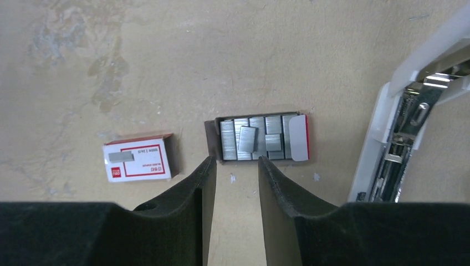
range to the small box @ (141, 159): 8.5 inches
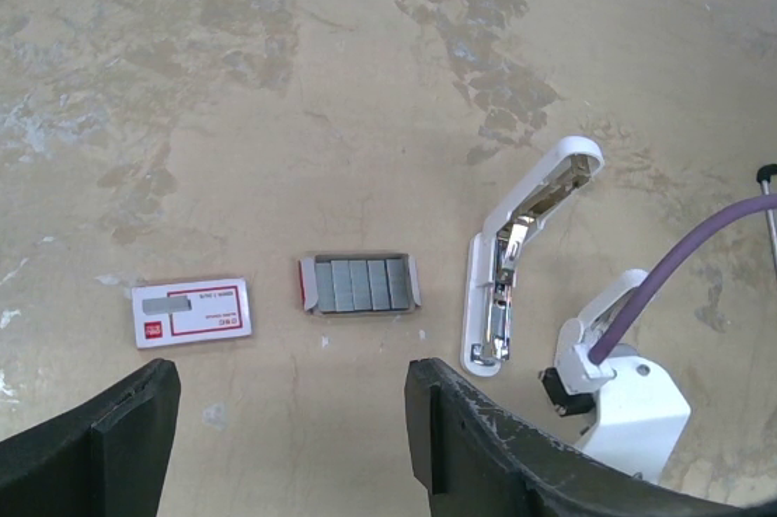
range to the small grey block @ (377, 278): 16.2 inches
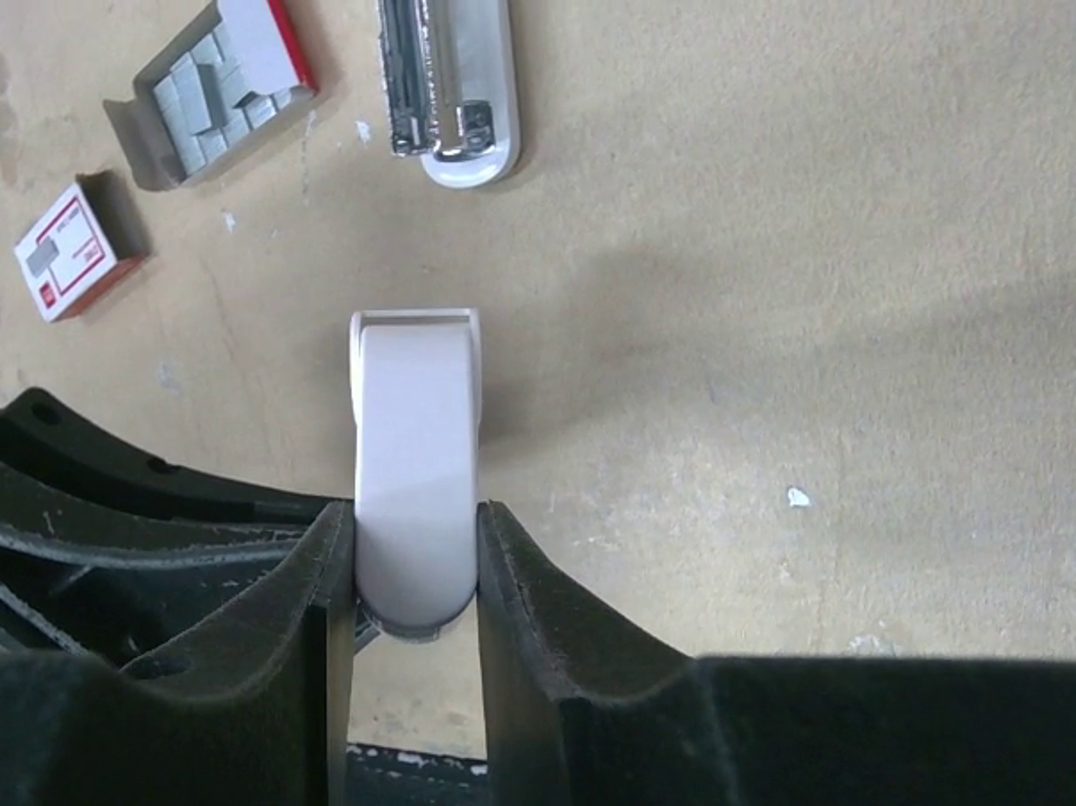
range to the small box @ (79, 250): 12.4 inches
